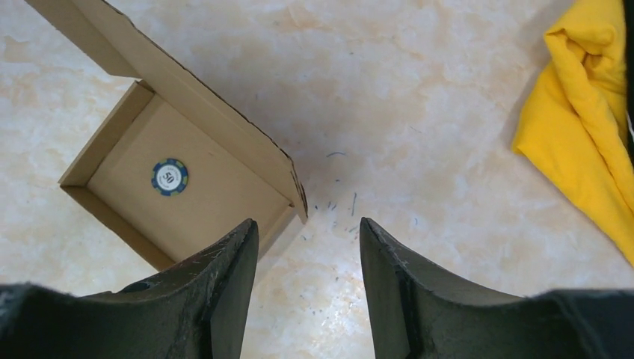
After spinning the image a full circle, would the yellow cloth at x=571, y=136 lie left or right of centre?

right

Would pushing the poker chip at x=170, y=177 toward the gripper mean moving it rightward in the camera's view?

yes

